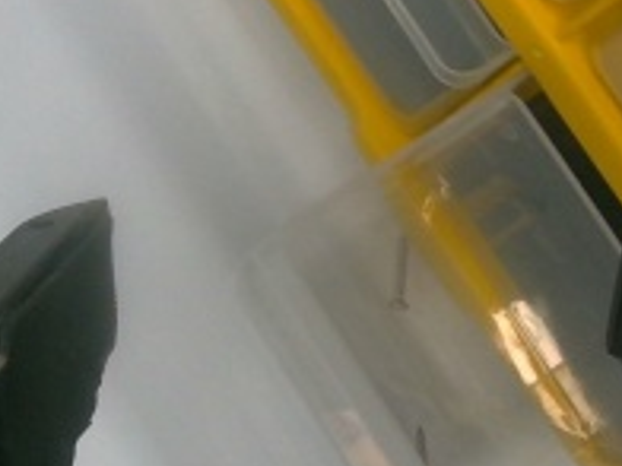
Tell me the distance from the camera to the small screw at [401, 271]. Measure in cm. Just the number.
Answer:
25.9
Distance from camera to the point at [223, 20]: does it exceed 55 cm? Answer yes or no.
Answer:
no
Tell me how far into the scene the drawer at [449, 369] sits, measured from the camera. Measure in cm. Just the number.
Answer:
25.7
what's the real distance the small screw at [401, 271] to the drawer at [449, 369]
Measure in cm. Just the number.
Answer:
4.0
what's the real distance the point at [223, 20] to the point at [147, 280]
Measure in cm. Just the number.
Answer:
10.2
